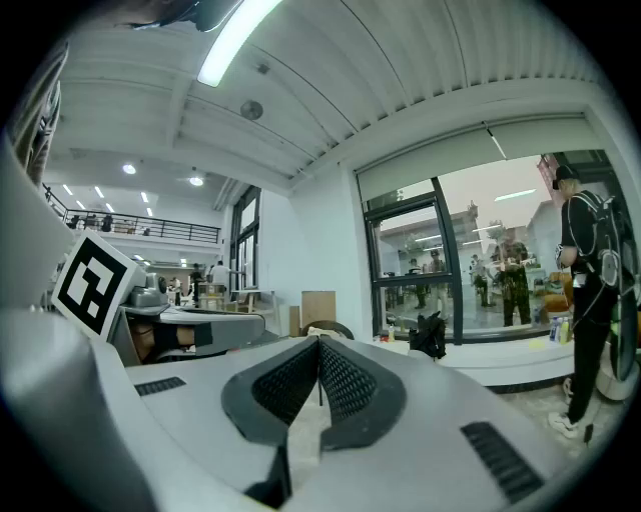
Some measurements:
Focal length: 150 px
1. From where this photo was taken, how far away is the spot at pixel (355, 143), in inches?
62.8
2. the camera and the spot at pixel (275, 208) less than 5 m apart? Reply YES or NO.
YES
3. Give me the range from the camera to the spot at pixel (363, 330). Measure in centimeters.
148.6
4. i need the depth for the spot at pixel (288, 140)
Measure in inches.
65.6
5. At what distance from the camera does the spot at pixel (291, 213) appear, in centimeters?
248.6
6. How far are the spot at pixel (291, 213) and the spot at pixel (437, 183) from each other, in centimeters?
211.6
